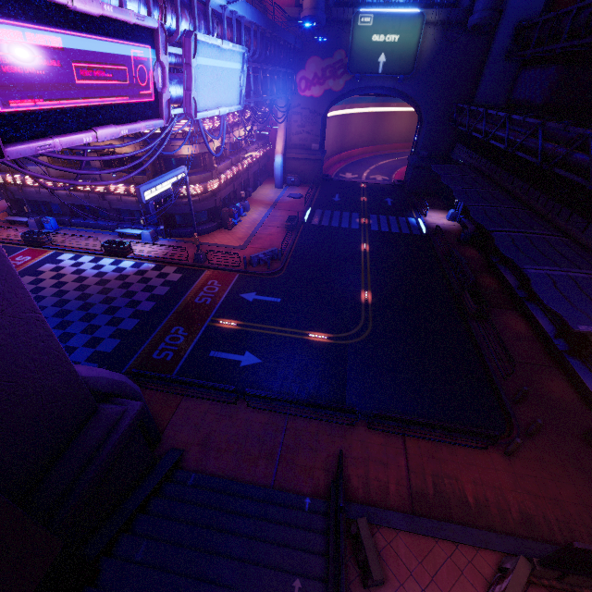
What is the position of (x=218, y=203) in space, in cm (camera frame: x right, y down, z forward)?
(-734, -875, 2812)

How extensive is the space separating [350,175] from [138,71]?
4373 cm

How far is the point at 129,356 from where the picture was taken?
15961 mm

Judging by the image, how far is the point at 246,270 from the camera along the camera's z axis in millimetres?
23141

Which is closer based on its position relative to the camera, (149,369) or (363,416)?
(363,416)

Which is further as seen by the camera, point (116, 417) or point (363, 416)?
point (363, 416)

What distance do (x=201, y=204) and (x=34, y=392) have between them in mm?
22830

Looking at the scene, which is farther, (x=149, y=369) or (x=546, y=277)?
(x=149, y=369)

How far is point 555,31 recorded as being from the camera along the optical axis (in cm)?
2361

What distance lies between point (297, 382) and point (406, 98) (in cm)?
4011

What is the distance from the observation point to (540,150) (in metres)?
17.6

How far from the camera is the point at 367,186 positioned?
43938 millimetres

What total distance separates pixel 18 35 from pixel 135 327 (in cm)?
1434

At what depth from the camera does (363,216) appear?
33781 mm

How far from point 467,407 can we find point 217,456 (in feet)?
37.9

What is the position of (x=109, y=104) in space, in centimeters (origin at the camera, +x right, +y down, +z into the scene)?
(-552, -566, 877)

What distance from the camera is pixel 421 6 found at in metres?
32.9

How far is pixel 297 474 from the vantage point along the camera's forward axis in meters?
11.3

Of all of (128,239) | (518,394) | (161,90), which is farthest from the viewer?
(128,239)

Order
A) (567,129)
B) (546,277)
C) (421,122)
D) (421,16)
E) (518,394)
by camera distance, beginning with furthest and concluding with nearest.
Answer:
1. (421,122)
2. (421,16)
3. (567,129)
4. (518,394)
5. (546,277)

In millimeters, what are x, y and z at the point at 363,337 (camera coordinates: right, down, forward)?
(4021, 2468, 17750)

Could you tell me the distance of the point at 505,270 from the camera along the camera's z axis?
22922 millimetres

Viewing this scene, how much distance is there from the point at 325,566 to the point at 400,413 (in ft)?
23.3
